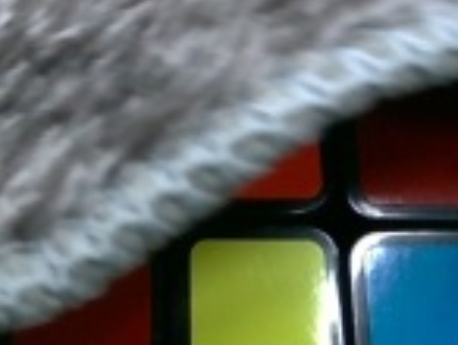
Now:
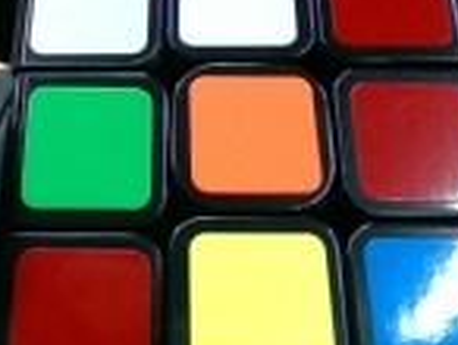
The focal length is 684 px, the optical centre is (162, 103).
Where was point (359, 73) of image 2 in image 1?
moved
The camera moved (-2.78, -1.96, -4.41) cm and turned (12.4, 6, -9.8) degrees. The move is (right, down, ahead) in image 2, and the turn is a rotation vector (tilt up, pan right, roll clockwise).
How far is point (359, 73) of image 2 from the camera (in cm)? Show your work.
In image 1: it moved, so can't triangulate
Depth: about 9.4 cm
